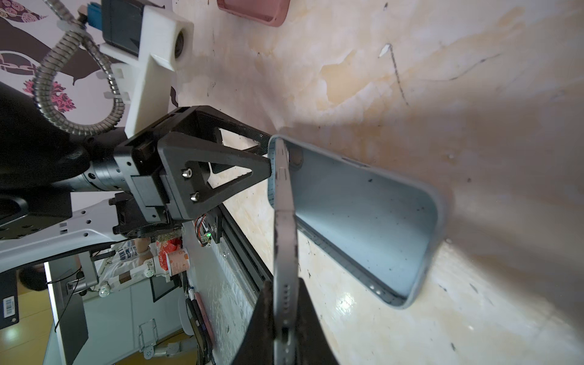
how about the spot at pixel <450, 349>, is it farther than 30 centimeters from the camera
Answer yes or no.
No

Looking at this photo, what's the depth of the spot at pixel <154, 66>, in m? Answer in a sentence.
From the viewpoint of this photo, the spot at pixel <154, 66> is 0.143 meters away.

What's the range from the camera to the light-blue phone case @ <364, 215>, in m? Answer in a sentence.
The camera sees the light-blue phone case @ <364, 215> at a depth of 0.137 meters.

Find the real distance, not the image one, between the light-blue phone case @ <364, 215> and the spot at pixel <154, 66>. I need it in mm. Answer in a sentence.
Taking depth into account, the light-blue phone case @ <364, 215> and the spot at pixel <154, 66> are 173 millimeters apart.

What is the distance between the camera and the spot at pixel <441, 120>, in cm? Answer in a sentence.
Along the camera's viewing axis, the spot at pixel <441, 120> is 9.9 centimeters out.

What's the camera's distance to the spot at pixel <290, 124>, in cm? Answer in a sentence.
The spot at pixel <290, 124> lies at roughly 19.1 centimeters from the camera.

